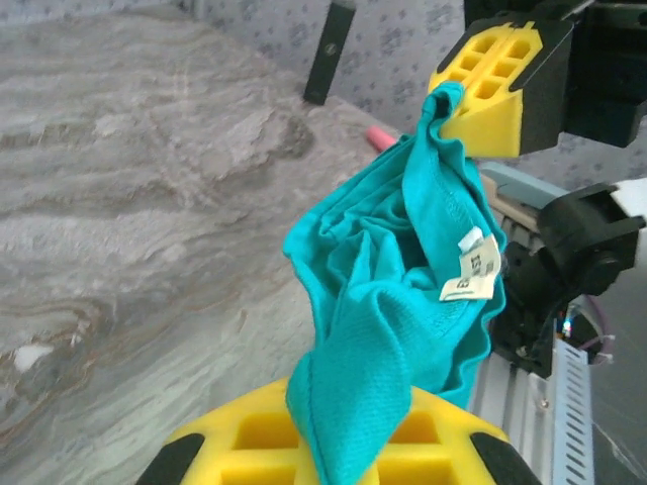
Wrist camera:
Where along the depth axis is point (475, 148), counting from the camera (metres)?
0.187 metres
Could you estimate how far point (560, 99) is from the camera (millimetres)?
186 millimetres
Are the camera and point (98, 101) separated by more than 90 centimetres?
No
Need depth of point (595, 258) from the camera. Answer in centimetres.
35.8 centimetres
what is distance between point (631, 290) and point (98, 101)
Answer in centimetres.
76.3 centimetres
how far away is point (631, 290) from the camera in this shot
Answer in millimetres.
570 millimetres
